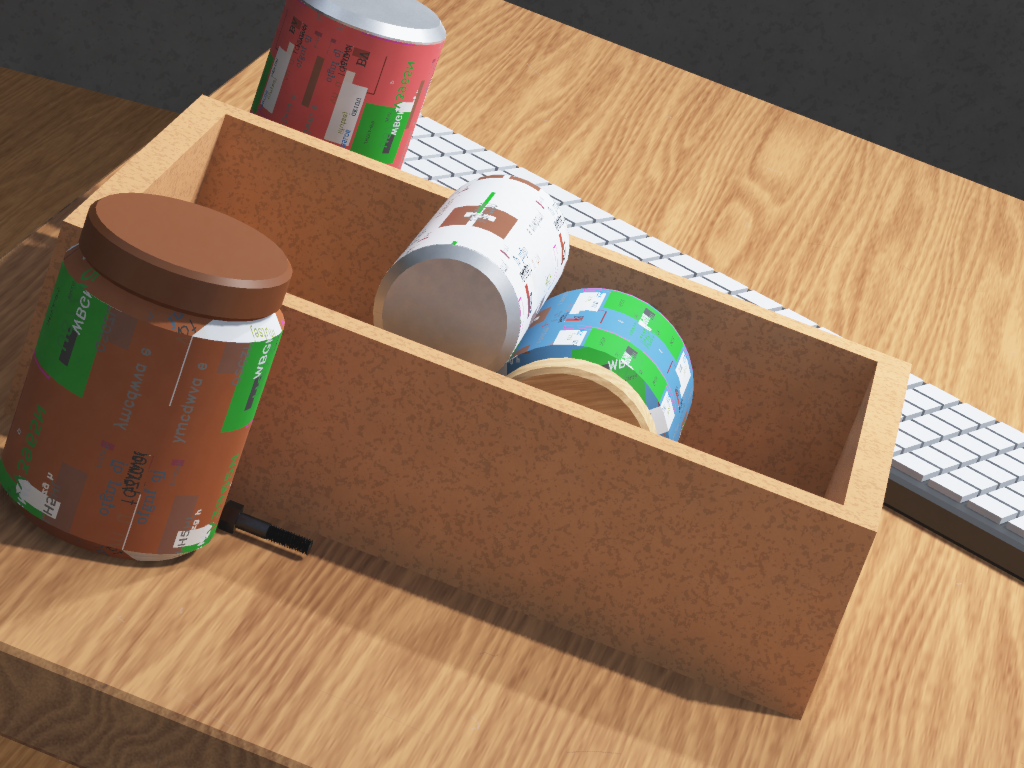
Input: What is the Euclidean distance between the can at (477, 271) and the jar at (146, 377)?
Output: Around 0.16 meters
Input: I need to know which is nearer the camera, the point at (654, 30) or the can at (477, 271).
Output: The can at (477, 271)
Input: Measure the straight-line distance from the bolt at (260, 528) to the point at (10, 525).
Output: Around 0.09 meters
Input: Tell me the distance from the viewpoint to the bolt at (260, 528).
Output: Around 1.27 meters
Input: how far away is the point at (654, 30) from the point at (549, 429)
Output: Around 3.63 meters
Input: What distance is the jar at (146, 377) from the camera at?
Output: Around 1.19 meters
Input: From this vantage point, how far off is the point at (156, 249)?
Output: Around 1.19 meters
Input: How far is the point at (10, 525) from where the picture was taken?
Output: Around 1.22 meters
